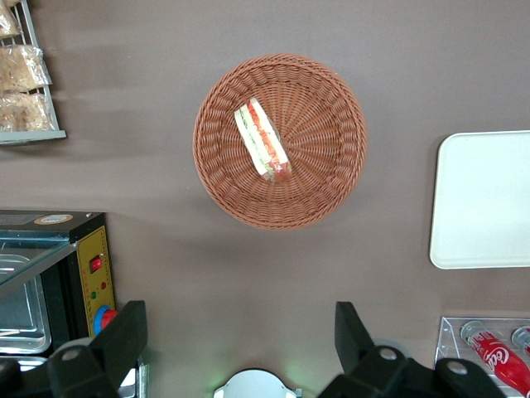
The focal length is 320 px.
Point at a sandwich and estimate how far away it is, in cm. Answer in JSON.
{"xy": [262, 141], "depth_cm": 49.4}
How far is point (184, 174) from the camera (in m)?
0.614
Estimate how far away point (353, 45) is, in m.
0.548
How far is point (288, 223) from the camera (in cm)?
57.9
